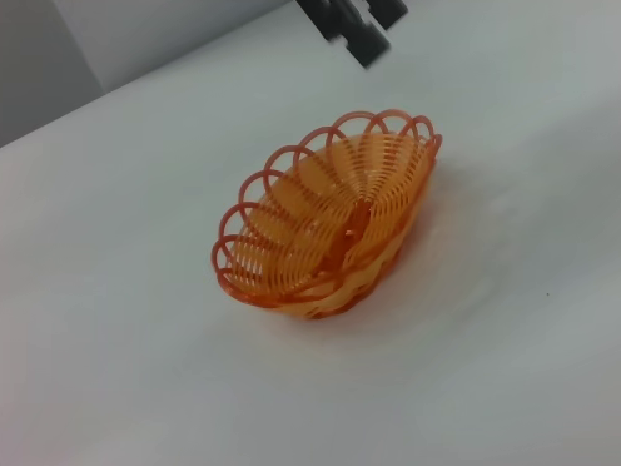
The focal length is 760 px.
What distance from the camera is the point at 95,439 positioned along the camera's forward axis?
0.416 meters

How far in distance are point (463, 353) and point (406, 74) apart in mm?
344

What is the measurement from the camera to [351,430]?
35.7cm

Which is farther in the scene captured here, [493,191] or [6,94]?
[6,94]

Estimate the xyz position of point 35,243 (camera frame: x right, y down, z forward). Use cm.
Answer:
(-22.7, 0.9, 63.9)

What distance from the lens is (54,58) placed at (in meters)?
1.158

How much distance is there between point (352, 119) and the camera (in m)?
0.611

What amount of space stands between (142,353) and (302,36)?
18.34 inches

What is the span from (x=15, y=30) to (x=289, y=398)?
36.32 inches

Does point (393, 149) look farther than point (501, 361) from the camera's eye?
Yes

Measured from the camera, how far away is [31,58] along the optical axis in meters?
1.145

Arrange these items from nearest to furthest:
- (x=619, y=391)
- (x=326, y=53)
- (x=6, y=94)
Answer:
(x=619, y=391), (x=326, y=53), (x=6, y=94)

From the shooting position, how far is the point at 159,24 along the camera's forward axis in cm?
87.9

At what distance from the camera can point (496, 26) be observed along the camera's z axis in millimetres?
663

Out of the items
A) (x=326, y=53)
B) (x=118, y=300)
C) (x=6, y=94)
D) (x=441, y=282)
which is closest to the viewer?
(x=441, y=282)

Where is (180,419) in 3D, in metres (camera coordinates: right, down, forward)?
(-0.068, 0.098, 0.405)

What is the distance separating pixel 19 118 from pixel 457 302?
3.144 ft

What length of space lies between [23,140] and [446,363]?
64.8cm

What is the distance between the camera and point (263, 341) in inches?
16.99

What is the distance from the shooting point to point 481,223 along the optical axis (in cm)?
44.6

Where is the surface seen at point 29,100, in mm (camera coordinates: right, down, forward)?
(-426, -201, 1170)

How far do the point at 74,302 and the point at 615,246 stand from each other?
0.358 m

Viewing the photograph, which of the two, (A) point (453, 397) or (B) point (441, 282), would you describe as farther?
(B) point (441, 282)
